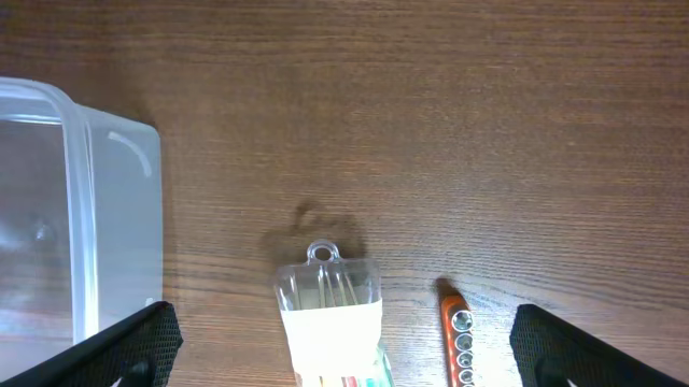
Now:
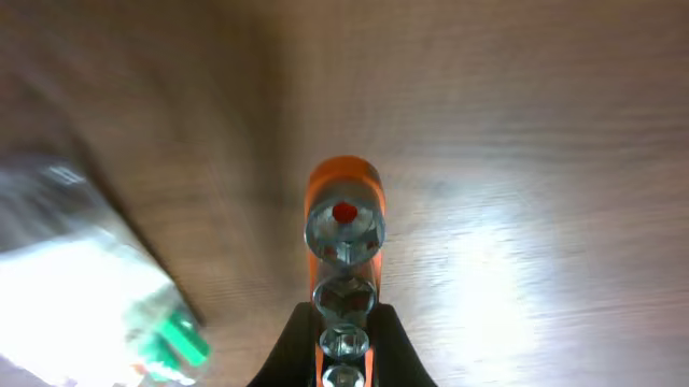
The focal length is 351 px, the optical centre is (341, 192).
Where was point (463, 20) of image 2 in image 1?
[577, 222]
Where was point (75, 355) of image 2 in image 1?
[333, 372]
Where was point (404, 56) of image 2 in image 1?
[544, 233]
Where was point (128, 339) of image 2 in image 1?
[372, 367]
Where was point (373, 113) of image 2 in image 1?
[522, 258]
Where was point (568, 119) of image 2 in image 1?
[627, 279]
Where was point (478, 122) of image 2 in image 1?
[577, 272]
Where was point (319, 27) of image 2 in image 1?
[505, 213]
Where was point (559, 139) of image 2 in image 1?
[621, 289]
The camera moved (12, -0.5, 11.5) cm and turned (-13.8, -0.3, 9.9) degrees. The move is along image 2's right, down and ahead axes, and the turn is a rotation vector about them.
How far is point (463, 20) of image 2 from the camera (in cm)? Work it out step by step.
Same point in image 1: (577, 222)
Lens distortion: small
Without the rotation = (577, 222) rotated by (13.8, 0.3, -9.9) degrees = (579, 95)
Parallax in x = 579 − 463 = 116 px
Pixels from centre = 579 − 341 = 238 px
Depth = (focal length × move right − pixels from centre × move ahead) ÷ parallax = (351 × 12 − 238 × 11.5) ÷ 116 = (4212 − 2737) ÷ 116 = 1475 ÷ 116 = 12.7 cm
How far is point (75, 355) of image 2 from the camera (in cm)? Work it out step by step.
Same point in image 1: (333, 372)
Lens distortion: small
Without the rotation = (333, 372) rotated by (13.8, 0.3, -9.9) degrees = (357, 274)
Parallax in x = 357 − 75 = 282 px
Pixels from centre = 357 − 341 = 16 px
Depth = (focal length × move right − pixels from centre × move ahead) ÷ parallax = (351 × 12 − 16 × 11.5) ÷ 282 = (4212 − 184) ÷ 282 = 4028 ÷ 282 = 14.3 cm
